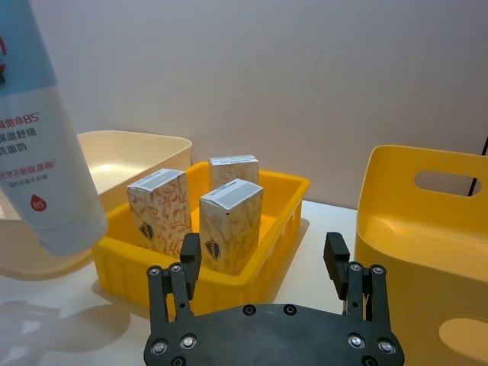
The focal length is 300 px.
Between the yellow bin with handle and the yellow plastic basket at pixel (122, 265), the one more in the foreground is the yellow plastic basket.
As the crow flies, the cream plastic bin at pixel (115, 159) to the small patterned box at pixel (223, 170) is 14.5 inches.
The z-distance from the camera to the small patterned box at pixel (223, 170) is 14.8 inches.
